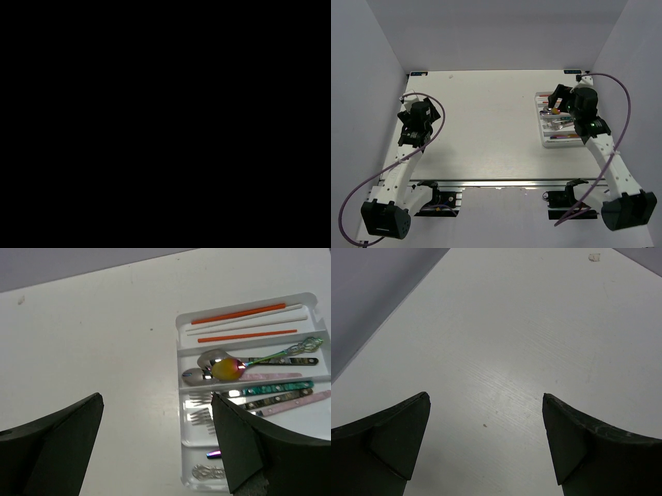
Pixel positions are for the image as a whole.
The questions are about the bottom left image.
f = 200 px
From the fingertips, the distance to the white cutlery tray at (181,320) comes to 0.32 m.
